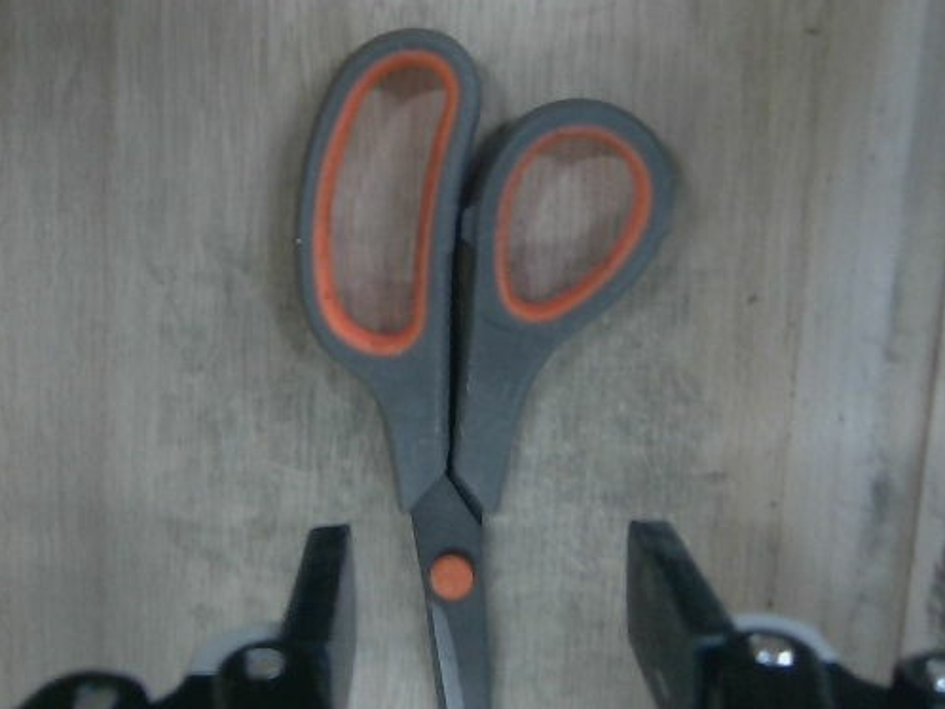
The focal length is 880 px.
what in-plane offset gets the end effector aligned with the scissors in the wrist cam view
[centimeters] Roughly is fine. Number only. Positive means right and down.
(-1, -3)
